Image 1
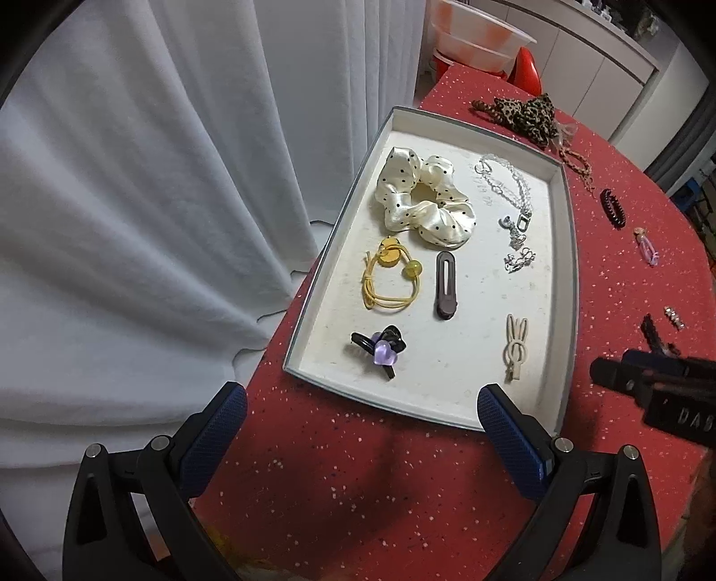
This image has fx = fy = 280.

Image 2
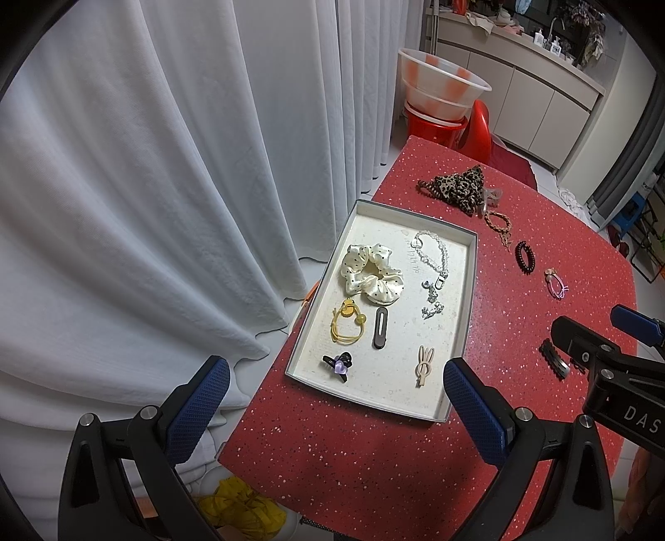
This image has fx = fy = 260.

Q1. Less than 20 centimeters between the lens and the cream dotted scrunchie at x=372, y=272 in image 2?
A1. no

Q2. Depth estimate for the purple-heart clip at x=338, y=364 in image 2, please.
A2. The depth is 30.6 centimeters.

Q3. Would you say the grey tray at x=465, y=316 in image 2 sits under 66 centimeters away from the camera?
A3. yes

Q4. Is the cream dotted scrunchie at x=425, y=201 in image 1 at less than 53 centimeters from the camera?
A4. yes

